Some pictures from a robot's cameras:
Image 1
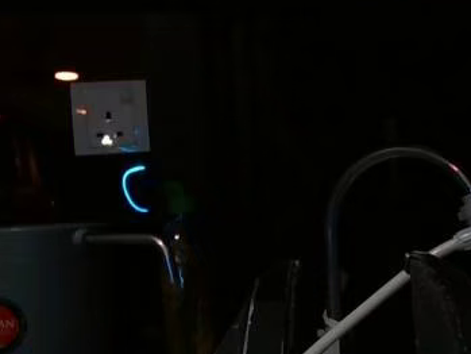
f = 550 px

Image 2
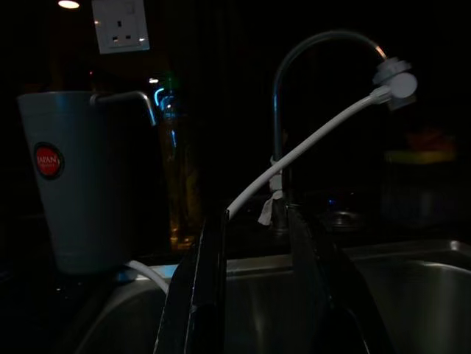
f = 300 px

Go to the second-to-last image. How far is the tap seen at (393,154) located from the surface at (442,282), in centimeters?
Roughly 45.9 cm.
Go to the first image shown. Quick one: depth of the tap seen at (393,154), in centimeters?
Roughly 53.1 cm.
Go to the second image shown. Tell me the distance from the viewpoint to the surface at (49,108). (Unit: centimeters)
Roughly 35.0 cm.
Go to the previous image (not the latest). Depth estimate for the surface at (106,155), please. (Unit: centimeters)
Roughly 61.9 cm.
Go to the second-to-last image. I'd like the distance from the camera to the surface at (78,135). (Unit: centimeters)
Roughly 62.0 cm.
